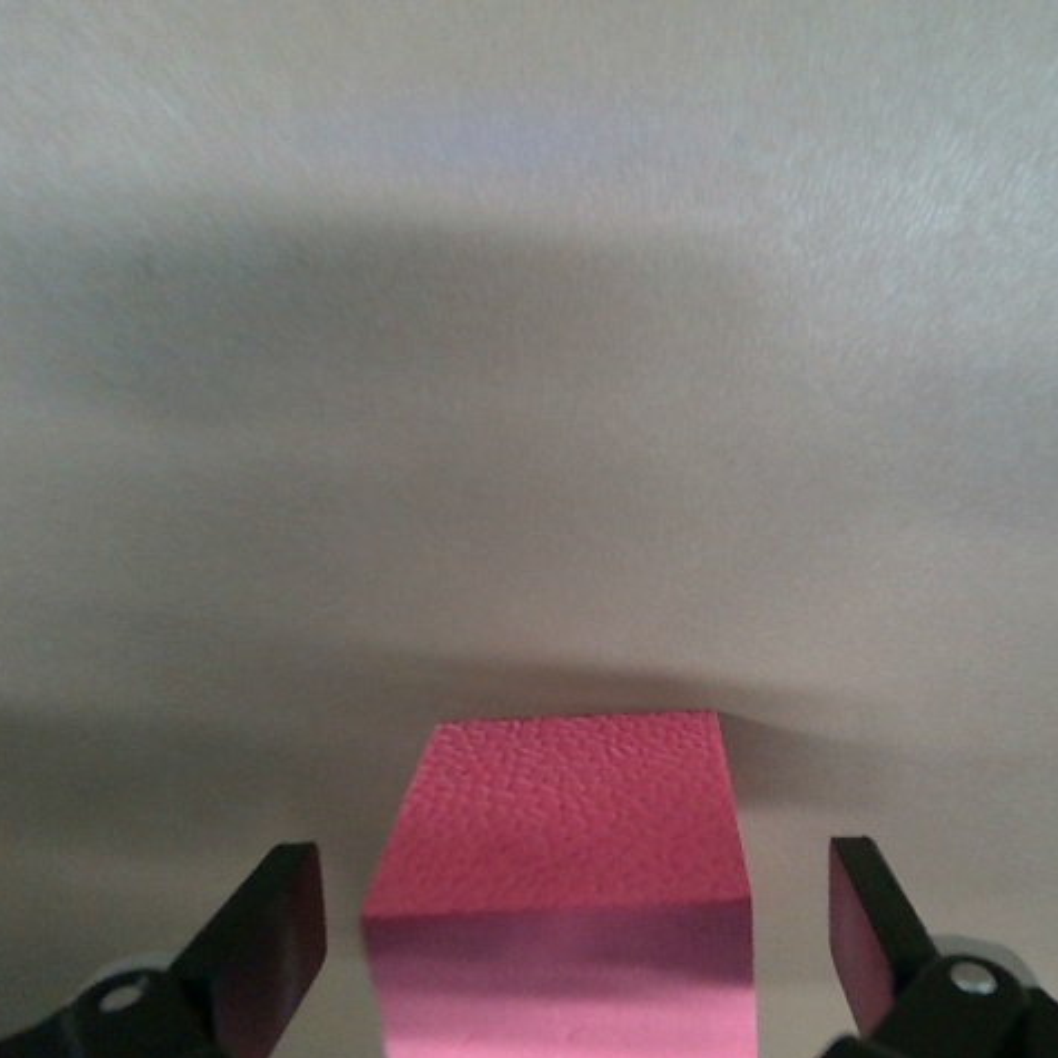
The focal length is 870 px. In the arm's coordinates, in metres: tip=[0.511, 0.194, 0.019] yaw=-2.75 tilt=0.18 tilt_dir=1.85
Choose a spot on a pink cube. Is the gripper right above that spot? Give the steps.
Pink cube: pixel (557, 923)
Spot straight below the gripper: (579, 851)
Offset right in the picture ≈ -0.001 m
Offset up in the picture ≈ 0.011 m (as if seen from straight overhead; perspective puts the point's pixel below the landing spot)
Picture right, in the arm's axes = (cos(yaw), sin(yaw)) = (cos(-2.75), sin(-2.75)) = (-0.924, -0.382)
Picture up, in the arm's axes = (-sin(yaw), cos(yaw)) = (0.382, -0.924)
Move = offset right · picture right + offset up · picture up = -0.001 · (-0.924, -0.382) + 0.011 · (0.382, -0.924) = (0.005, -0.010) m
Target = tip + move = (0.511, 0.194) + (0.005, -0.010) = (0.516, 0.184) m
Distance to move = √(0.005² + (-0.010)²) = 0.011 m
Lined up (within 0.02 m)? 0.011 < 0.02, so yes
